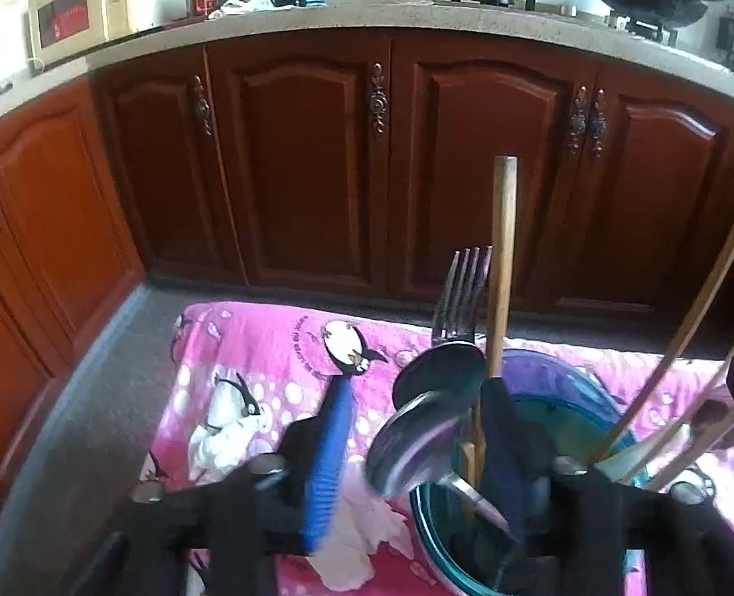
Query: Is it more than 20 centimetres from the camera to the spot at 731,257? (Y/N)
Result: N
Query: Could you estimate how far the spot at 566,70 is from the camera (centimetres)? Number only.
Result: 61.5
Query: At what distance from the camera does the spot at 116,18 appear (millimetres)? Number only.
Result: 813
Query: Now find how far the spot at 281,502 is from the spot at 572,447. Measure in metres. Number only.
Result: 0.176
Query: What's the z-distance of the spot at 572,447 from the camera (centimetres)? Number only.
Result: 19.1
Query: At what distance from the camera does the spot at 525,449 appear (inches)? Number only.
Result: 3.3
